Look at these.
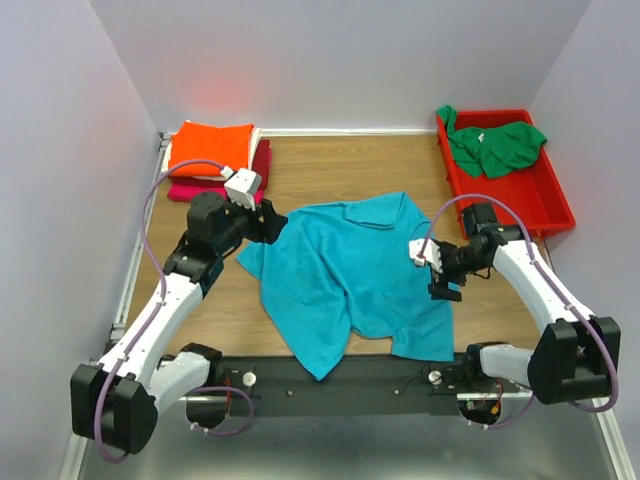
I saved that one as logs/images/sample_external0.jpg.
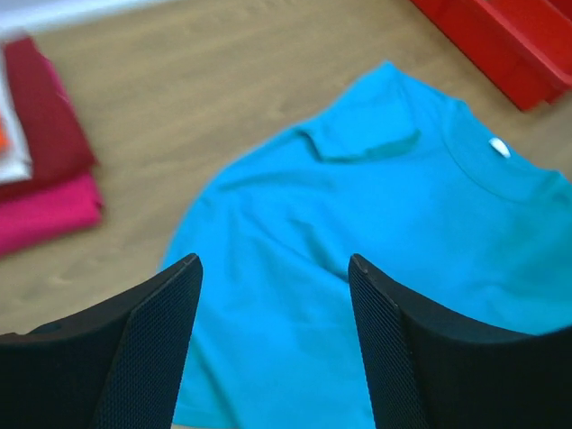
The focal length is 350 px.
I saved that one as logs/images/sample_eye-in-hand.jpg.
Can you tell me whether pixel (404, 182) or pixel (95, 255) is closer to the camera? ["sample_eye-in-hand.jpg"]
pixel (95, 255)

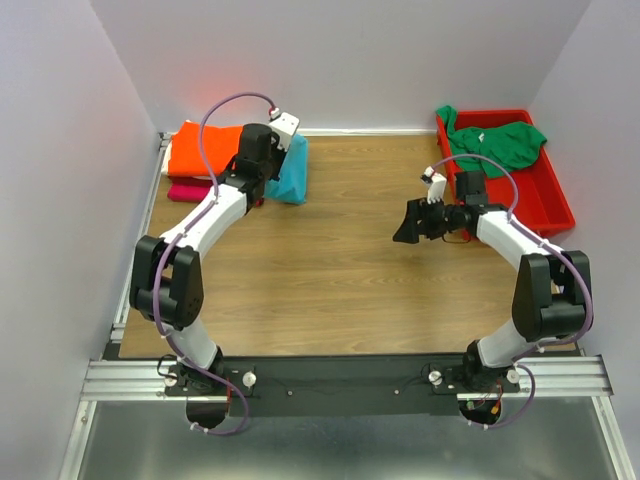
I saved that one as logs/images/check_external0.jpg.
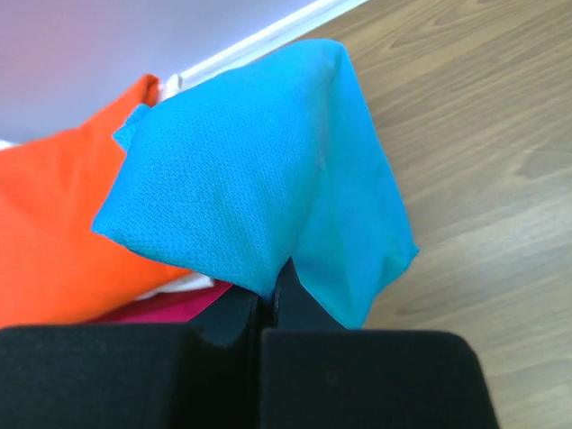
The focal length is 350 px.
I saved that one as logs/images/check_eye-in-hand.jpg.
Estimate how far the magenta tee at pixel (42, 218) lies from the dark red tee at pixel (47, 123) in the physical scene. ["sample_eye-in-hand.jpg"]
approximately 9.2cm

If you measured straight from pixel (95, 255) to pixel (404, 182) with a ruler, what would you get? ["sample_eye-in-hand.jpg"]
approximately 35.3cm

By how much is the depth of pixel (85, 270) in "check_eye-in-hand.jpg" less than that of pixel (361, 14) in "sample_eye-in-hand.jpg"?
26.9cm

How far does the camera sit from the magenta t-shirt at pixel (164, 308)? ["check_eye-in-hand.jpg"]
approximately 32.8cm

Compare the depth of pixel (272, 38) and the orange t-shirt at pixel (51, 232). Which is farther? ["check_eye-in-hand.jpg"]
pixel (272, 38)

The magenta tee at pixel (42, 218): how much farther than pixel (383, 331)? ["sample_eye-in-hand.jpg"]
approximately 22.1cm

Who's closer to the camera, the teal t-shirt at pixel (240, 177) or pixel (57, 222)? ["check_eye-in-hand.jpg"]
the teal t-shirt at pixel (240, 177)

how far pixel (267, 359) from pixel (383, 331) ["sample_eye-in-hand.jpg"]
approximately 25.7cm

